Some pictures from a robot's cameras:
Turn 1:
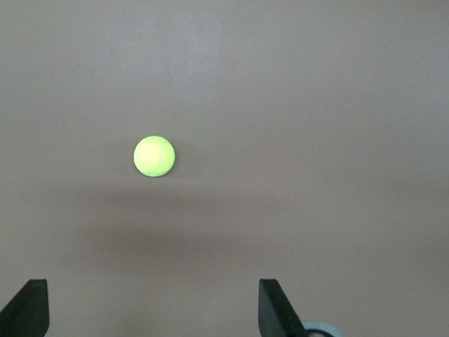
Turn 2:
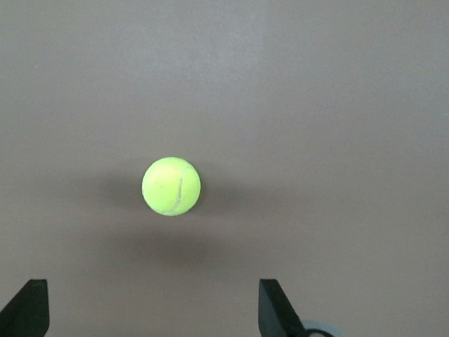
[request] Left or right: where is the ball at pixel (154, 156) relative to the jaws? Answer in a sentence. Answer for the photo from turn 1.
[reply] Horizontally, the ball at pixel (154, 156) is offset from the gripper to the left.
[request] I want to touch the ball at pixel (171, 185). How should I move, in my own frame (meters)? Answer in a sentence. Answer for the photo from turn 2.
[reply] In the end effector's own frame, reaching the ball at pixel (171, 185) takes a move of 0.00 m to the right, 0.00 m up and 0.22 m forward.
